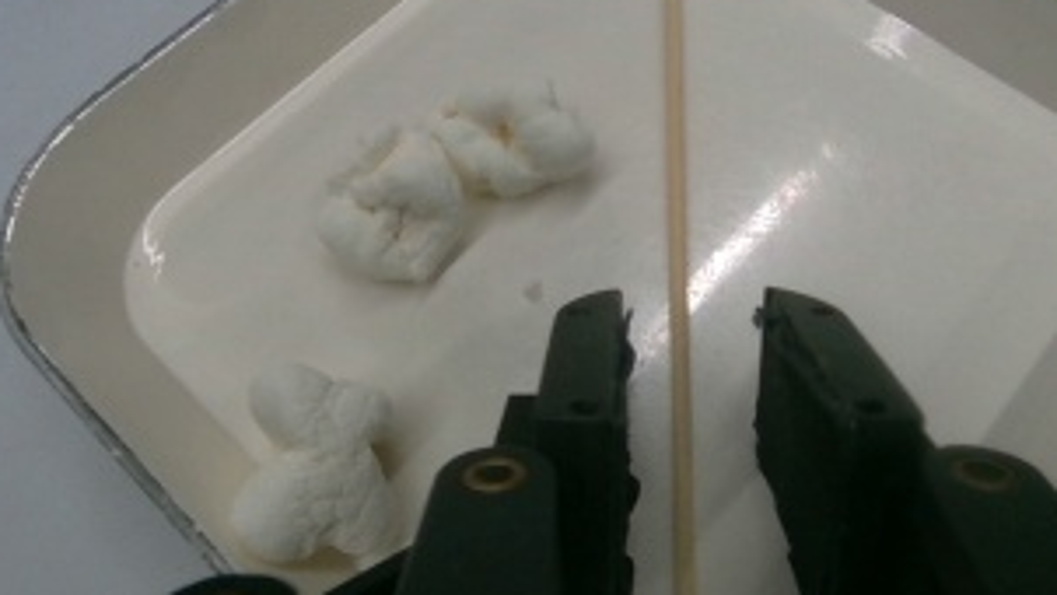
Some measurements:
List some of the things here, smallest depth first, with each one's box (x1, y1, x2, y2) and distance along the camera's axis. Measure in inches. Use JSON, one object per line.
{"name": "white cotton ball", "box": [315, 130, 466, 284], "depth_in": 4.7}
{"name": "white cotton ball", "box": [430, 84, 595, 196], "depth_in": 4.8}

